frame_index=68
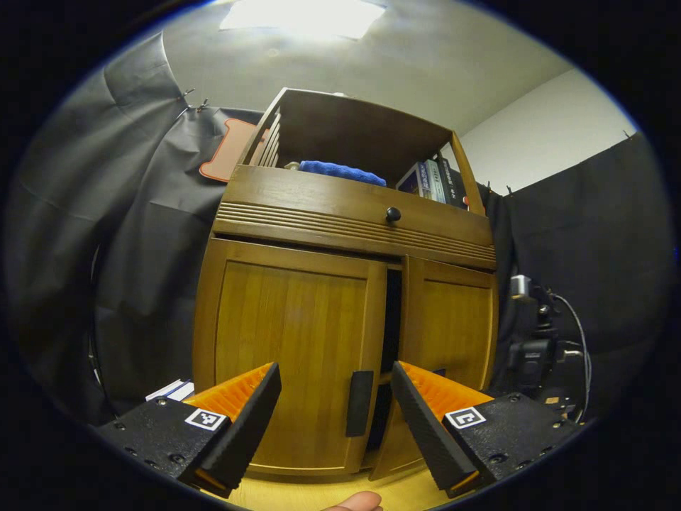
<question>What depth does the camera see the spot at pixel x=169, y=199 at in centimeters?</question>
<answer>Approximately 52.8 centimetres.</answer>
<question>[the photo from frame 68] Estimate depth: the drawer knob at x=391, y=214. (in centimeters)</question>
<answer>Around 35.0 centimetres.</answer>
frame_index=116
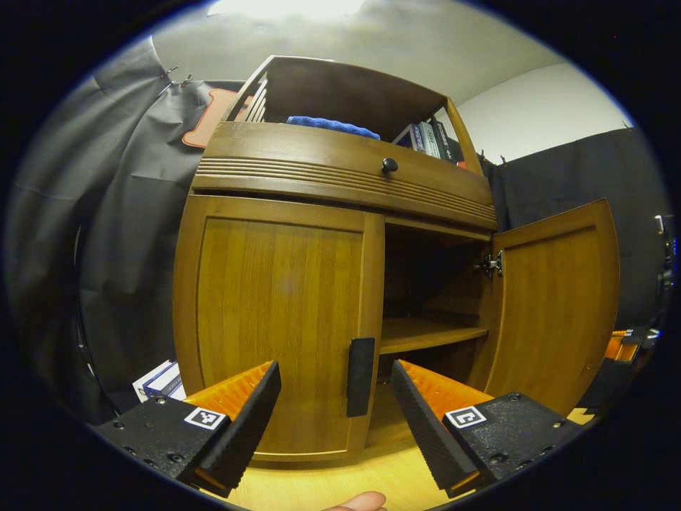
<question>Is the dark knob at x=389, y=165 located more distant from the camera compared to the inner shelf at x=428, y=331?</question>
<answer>Nope</answer>
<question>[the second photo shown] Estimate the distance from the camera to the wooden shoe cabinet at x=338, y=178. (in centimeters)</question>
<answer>29.5 centimetres or so.</answer>
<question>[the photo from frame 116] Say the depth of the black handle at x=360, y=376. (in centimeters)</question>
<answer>The camera is 22.8 centimetres from the black handle at x=360, y=376.</answer>
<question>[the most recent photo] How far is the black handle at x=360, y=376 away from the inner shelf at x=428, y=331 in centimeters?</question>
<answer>It comes to 25.1 centimetres.</answer>
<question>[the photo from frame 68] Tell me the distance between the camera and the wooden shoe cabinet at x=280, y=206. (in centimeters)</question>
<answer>About 32.5 centimetres.</answer>
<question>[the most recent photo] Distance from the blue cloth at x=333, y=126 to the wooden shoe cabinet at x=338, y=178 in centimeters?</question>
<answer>It's about 14.0 centimetres.</answer>
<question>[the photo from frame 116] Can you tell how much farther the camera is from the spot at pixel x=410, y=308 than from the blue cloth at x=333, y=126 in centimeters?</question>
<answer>Looks like 34.5 centimetres.</answer>
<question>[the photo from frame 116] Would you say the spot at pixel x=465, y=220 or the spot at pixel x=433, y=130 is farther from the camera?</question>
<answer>That's the spot at pixel x=433, y=130.</answer>
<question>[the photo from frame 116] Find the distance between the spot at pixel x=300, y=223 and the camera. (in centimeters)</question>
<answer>Estimated at 27.2 centimetres.</answer>
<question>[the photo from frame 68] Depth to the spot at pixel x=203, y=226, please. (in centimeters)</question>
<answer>59.2 centimetres, roughly.</answer>
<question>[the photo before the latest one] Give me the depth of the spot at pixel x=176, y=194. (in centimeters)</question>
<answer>Estimated at 55.1 centimetres.</answer>
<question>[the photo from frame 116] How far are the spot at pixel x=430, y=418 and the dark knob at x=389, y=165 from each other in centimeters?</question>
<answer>Approximately 33.1 centimetres.</answer>
